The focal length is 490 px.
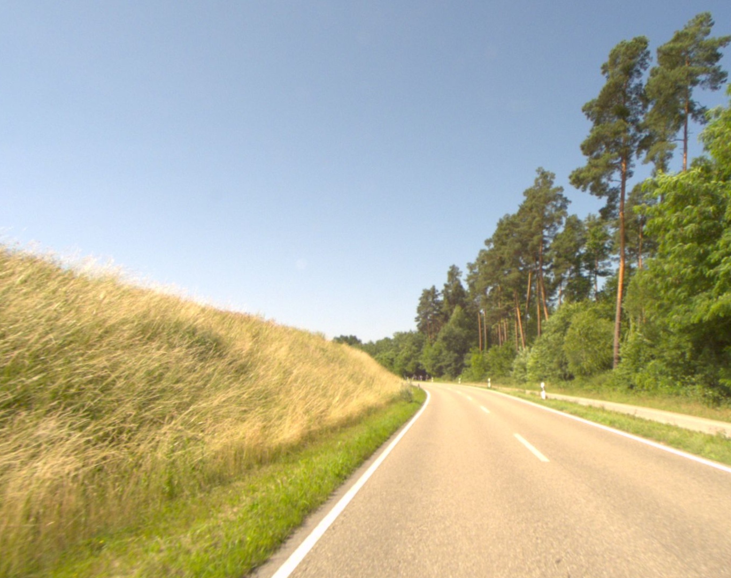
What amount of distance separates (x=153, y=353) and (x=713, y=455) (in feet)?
36.5

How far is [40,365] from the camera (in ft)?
27.9

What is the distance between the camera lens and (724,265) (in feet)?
59.6

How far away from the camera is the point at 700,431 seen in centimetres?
1368

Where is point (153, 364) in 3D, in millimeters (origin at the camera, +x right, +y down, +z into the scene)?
(-4017, 1554, 10262)

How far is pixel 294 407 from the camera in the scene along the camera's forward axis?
12.4 meters

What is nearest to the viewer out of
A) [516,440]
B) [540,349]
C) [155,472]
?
[155,472]

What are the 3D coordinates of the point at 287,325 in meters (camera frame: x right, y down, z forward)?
(-4.33, 2.30, 30.22)

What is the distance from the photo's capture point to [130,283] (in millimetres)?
17279

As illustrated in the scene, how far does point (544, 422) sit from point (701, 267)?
25.6 feet

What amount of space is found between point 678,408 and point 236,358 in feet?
61.3

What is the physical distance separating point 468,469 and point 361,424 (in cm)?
876

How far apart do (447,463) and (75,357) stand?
689 cm

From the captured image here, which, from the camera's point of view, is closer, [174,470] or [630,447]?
[174,470]

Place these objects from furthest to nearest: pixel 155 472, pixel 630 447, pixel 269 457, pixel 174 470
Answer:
1. pixel 630 447
2. pixel 269 457
3. pixel 174 470
4. pixel 155 472

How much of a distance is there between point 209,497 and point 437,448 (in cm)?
560

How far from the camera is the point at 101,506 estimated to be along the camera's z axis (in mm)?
6193

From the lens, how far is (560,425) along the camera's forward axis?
14.4 metres

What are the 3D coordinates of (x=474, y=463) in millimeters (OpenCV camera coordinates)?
(2109, 3309, 8750)

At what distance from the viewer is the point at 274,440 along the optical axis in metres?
9.60

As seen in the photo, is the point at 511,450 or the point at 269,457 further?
the point at 511,450

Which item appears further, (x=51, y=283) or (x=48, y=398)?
(x=51, y=283)

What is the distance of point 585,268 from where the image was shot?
236 feet
